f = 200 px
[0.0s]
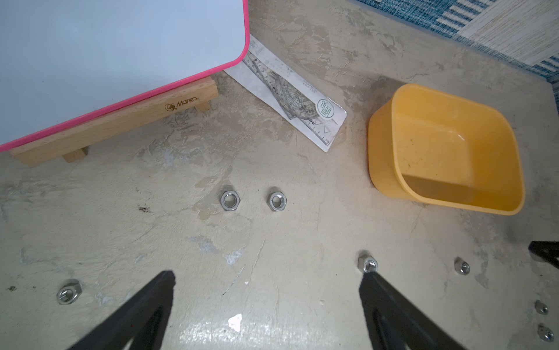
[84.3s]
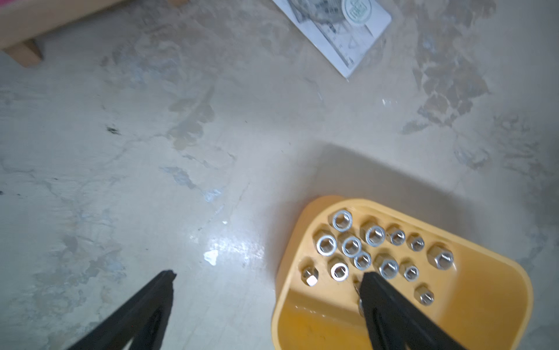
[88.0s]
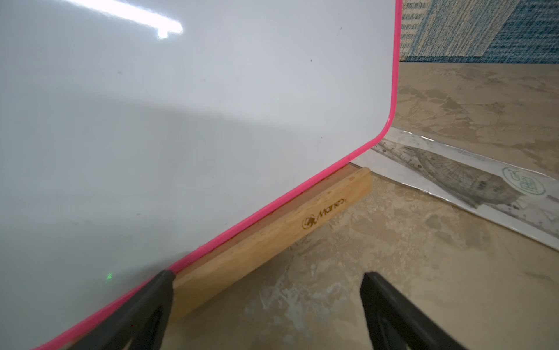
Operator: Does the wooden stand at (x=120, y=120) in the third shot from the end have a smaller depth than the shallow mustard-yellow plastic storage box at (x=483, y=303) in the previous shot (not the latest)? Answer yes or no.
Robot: yes
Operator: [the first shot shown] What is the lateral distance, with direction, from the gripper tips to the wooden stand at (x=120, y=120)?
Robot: left by 14.7 cm
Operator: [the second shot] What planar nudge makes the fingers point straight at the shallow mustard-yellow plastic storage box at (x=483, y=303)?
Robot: right by 24.5 cm / down by 14.1 cm
